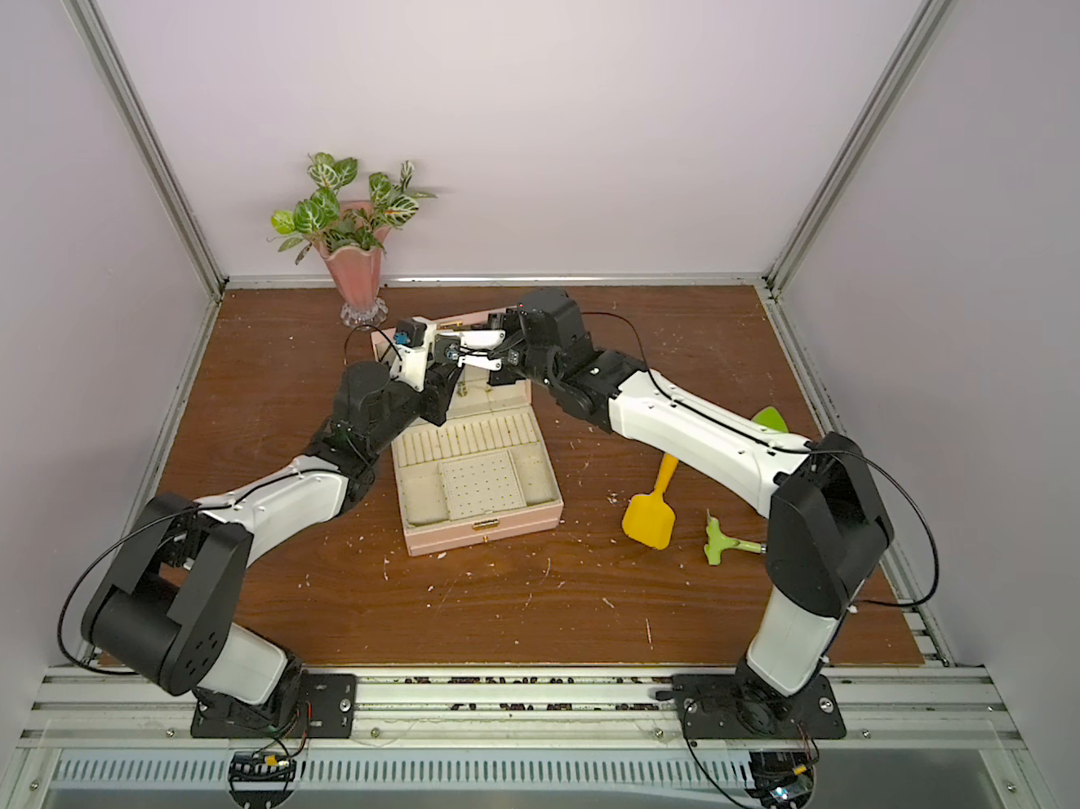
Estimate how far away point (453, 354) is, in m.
0.71
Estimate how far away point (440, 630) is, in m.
0.81
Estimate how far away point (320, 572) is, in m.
0.87
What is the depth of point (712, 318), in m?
1.18
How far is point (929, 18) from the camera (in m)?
0.83
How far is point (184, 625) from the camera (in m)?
0.44
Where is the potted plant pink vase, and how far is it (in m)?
(350, 236), 1.034 m
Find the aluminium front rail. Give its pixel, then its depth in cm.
(406, 705), 76.9 cm
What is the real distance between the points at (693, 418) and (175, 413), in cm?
92.8
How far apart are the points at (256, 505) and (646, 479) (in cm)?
64.4
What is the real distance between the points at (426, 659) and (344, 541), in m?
0.21
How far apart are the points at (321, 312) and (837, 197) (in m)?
0.99
